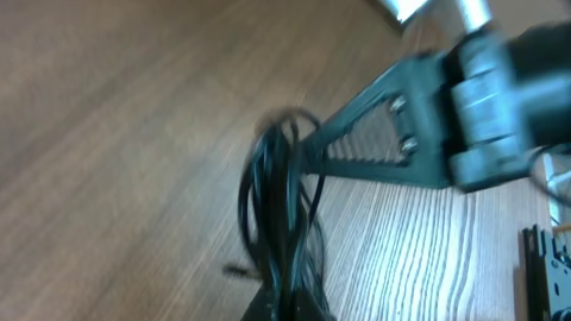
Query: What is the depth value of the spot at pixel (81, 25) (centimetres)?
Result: I'd estimate 36.9 centimetres.
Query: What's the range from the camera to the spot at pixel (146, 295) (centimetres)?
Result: The depth is 27.2 centimetres.
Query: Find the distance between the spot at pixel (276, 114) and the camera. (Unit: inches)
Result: Close to 16.6 inches.
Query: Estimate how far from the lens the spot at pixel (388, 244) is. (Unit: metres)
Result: It's about 0.394 metres away.
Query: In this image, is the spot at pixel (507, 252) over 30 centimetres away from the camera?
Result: yes
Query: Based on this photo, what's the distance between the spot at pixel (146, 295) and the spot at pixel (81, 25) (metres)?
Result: Around 0.263 metres, point to point.
